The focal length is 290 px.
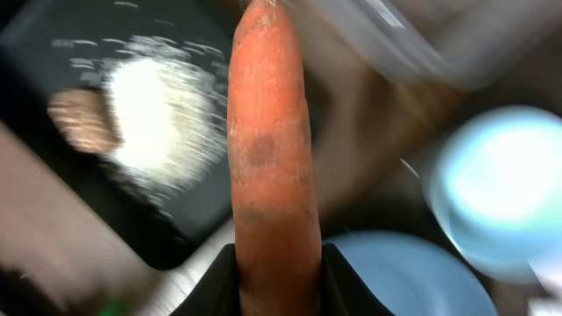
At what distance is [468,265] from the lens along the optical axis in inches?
10.38

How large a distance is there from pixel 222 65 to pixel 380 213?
19.5 cm

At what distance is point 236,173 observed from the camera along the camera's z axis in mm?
85

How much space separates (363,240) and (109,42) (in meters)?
0.286

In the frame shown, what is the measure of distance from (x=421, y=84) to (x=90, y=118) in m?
0.284

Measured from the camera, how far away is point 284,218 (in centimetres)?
7.9

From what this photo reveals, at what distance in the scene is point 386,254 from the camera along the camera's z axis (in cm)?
25.5

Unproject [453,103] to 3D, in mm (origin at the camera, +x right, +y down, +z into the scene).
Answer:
(152, -49, 249)

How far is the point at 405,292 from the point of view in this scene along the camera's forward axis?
0.264 meters

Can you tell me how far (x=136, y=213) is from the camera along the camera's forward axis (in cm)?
26.4

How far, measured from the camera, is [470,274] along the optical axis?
0.217 m

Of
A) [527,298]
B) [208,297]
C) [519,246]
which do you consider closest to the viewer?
[208,297]

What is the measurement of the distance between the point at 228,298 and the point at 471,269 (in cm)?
28.7

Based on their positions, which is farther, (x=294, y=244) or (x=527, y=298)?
(x=527, y=298)

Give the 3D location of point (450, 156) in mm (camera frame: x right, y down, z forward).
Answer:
(149, -1, 248)

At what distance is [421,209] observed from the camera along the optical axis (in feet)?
0.855

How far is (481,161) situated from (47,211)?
0.405m

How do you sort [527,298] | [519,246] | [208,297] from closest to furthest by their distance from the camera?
[208,297]
[519,246]
[527,298]

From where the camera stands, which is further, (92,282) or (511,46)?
(92,282)

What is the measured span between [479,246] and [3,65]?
449 mm

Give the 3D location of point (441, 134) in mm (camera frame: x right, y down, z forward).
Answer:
(142, -21, 252)

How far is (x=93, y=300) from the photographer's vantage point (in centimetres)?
28.4

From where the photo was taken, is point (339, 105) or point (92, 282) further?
point (92, 282)
